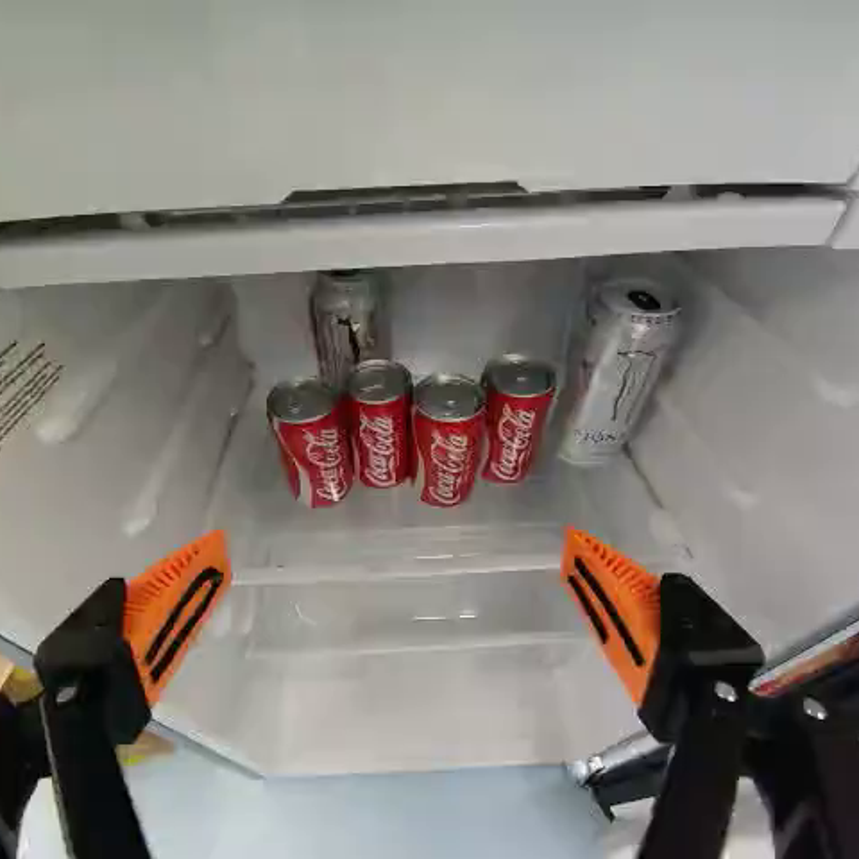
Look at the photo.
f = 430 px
the taller silver can end-to-end length (mm) = 147
the taller silver can aperture needed (mm) = 54
proximity winner the taller silver can vs the white panel = white panel
